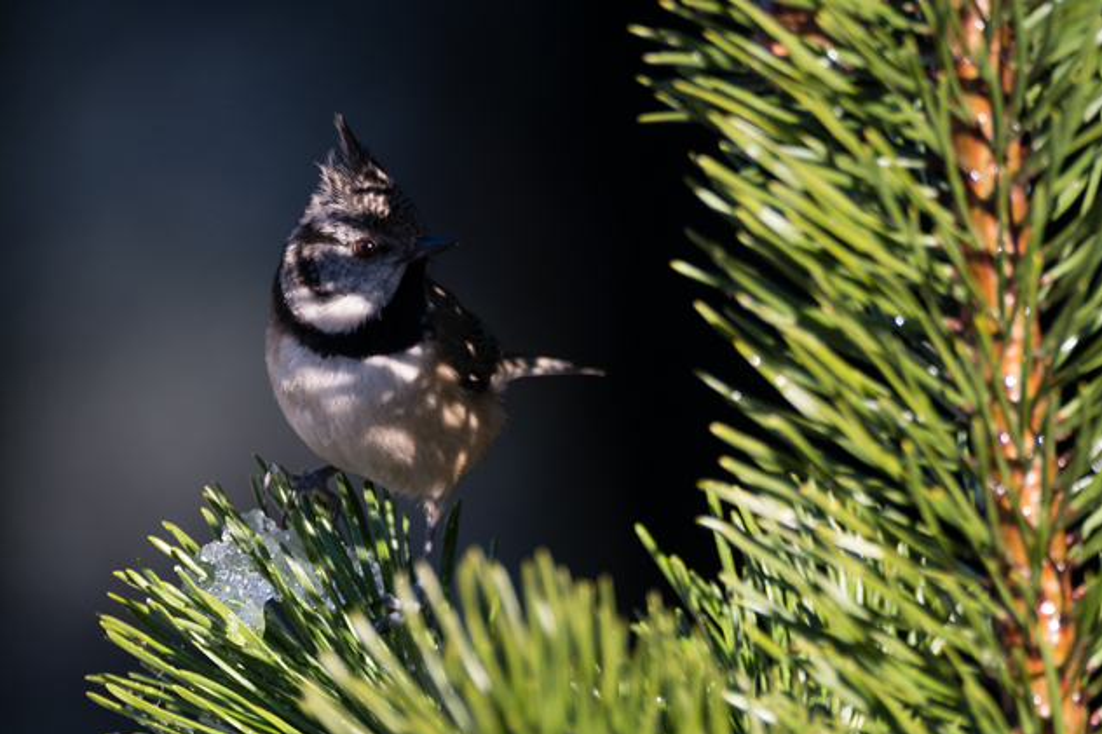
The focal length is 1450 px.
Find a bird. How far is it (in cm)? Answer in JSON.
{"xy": [384, 342], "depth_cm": 30.0}
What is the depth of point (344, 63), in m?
0.383
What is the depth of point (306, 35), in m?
0.380
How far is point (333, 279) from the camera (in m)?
0.302
